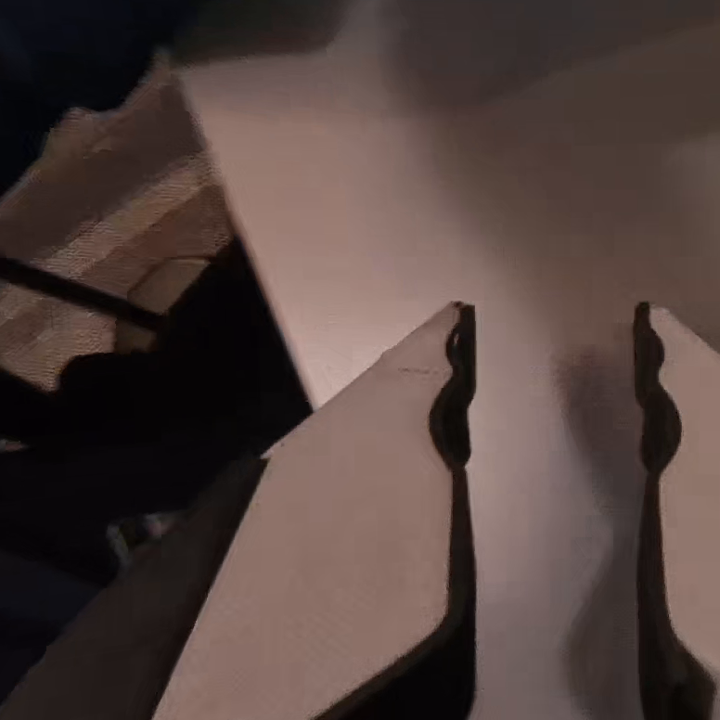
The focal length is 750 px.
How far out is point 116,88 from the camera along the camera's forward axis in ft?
0.866

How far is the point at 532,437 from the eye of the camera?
0.166 m

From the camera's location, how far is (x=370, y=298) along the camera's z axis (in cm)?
19.6

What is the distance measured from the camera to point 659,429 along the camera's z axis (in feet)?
0.320
